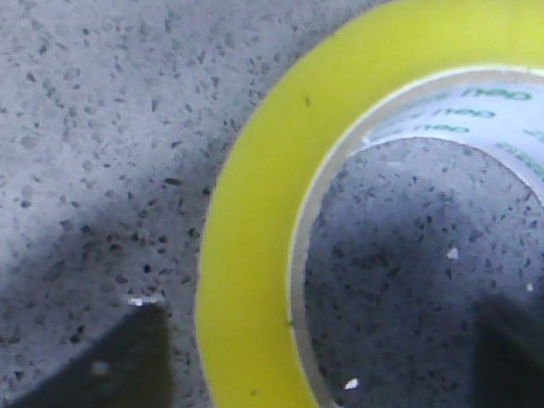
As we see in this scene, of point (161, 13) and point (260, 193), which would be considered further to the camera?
point (161, 13)

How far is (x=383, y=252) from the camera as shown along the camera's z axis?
0.486 ft

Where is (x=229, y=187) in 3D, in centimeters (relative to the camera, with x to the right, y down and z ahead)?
(-0.7, -0.3, 10.2)

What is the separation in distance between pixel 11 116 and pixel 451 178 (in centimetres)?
10.4

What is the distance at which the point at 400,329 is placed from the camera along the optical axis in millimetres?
147

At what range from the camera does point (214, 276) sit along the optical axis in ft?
0.33

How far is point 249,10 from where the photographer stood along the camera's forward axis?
6.06 inches

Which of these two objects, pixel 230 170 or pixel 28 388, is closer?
pixel 230 170

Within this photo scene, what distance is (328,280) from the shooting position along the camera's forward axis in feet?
0.48

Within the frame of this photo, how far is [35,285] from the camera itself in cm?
14.1

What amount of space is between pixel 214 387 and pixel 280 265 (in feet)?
0.07

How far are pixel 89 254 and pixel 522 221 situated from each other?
0.10 meters

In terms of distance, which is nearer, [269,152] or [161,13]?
[269,152]

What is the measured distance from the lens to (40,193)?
143mm

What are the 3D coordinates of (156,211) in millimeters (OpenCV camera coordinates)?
(-27, 2, 146)

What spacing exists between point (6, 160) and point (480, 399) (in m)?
0.11

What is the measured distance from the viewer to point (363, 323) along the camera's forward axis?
0.15 metres

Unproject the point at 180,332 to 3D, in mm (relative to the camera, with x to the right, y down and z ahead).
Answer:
(-20, 29, 142)

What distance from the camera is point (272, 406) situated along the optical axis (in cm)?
9.8
